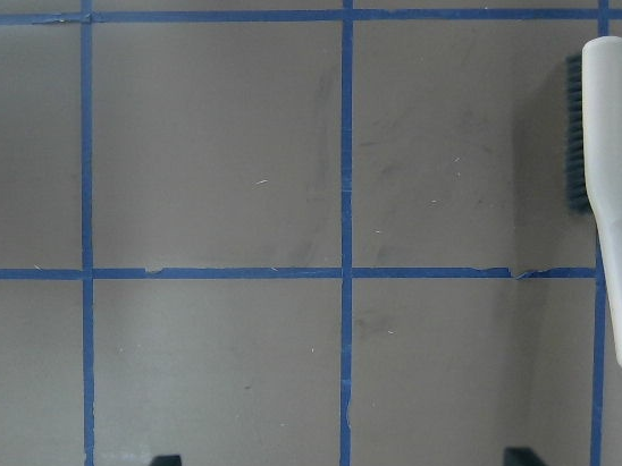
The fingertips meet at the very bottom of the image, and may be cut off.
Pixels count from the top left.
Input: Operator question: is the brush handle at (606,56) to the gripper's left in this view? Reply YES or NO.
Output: NO.
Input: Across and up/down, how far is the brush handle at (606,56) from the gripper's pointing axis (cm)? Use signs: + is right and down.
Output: (23.8, -20.8)
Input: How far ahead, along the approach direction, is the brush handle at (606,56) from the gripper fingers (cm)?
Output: 29.7
